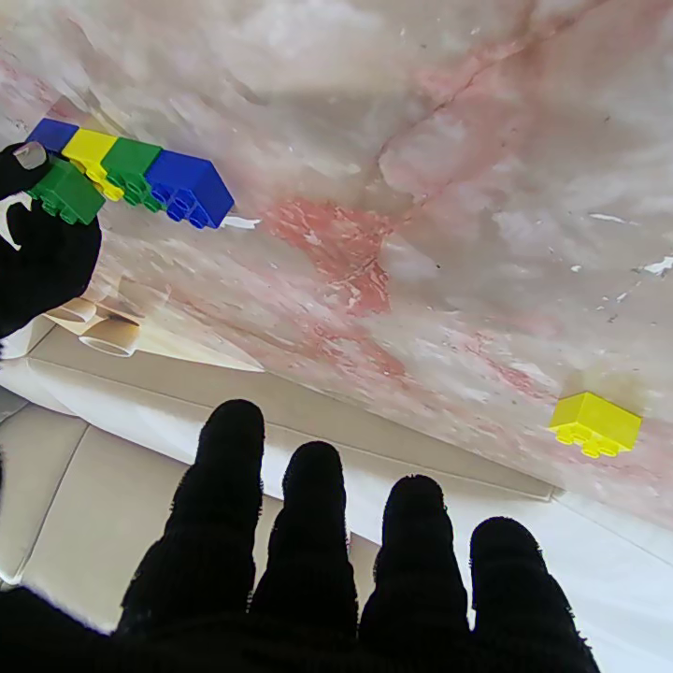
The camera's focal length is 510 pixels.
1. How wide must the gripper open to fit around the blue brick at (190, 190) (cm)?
Maybe 4.5cm.
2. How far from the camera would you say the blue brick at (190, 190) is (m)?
Its depth is about 0.244m.
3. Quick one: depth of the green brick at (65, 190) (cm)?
I'd say 28.1cm.
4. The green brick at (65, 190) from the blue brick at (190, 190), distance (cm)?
It comes to 8.4cm.
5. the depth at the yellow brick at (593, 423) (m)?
Its depth is about 0.268m.
